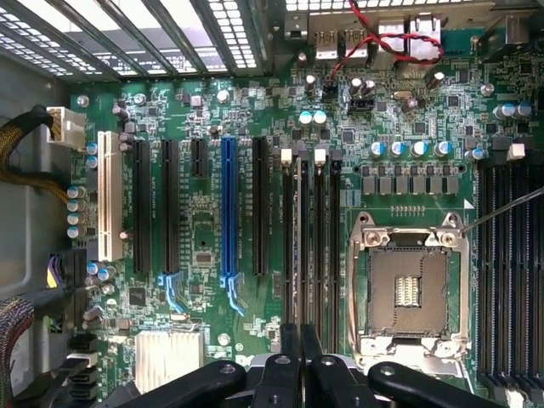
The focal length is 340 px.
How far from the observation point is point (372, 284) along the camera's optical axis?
218mm

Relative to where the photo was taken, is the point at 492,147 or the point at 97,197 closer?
the point at 492,147

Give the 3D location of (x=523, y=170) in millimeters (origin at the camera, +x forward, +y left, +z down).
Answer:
(206, -157, -23)

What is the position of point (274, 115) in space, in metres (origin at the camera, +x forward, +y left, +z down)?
(0.225, -0.002, -0.062)

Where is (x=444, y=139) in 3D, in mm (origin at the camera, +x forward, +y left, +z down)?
(215, -112, -44)

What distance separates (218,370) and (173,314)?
0.499ft

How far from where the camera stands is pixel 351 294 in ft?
0.722

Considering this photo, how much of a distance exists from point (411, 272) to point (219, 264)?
0.417 ft

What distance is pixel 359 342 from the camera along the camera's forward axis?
0.715 feet

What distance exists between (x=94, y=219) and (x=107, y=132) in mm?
63

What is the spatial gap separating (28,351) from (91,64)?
0.615 ft

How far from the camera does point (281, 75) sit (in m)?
0.224

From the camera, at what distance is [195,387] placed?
3.29 inches

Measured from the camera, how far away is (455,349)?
213 millimetres

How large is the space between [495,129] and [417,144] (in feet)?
0.172

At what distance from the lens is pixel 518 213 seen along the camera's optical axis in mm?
207

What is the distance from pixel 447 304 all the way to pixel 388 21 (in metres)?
0.177

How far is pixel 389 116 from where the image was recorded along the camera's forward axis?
8.58 inches

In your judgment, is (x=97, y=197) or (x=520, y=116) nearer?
(x=520, y=116)

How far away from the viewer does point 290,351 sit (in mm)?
110
